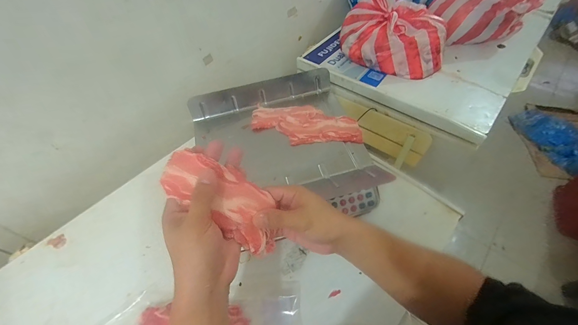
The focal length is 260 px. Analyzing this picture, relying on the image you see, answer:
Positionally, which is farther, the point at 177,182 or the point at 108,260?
the point at 108,260

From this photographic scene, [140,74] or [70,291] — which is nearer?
[70,291]

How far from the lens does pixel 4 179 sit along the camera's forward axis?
542 mm

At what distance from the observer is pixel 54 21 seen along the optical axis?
19.76 inches

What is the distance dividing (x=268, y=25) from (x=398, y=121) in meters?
0.536

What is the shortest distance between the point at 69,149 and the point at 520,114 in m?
2.560

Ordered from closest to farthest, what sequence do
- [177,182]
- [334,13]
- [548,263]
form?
[177,182] → [334,13] → [548,263]

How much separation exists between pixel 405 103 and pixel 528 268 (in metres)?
1.388

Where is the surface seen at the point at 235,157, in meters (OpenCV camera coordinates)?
(-0.065, -0.006, 0.310)

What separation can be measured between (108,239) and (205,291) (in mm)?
440

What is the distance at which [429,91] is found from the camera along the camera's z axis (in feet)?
2.566

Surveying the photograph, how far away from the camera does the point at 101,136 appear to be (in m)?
0.682

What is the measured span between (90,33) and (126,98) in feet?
0.569

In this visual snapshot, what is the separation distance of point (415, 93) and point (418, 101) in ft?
0.103

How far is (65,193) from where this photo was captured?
658mm

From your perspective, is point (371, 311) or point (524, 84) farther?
point (524, 84)

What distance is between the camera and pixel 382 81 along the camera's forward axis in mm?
837

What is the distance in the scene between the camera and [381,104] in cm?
83.2

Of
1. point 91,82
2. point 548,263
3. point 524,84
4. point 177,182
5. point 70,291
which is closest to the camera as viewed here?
point 177,182

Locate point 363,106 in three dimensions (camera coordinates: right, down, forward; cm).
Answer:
(25.1, -19.0, 87.5)

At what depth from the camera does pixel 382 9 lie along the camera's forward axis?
81.6 cm

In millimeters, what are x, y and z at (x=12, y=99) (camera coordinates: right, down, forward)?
(-542, -123, 505)

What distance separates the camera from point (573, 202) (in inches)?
50.07
